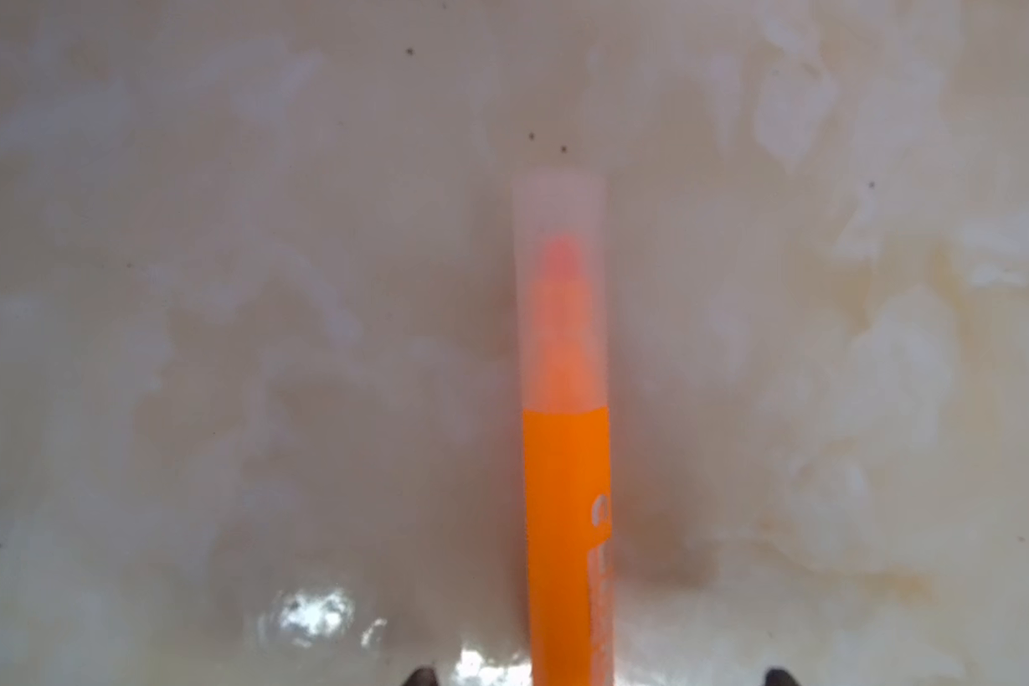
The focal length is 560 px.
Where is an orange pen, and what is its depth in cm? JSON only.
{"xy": [558, 198], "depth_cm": 9.9}
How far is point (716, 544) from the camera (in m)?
0.11
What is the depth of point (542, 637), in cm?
9.8
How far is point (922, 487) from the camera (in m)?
0.12
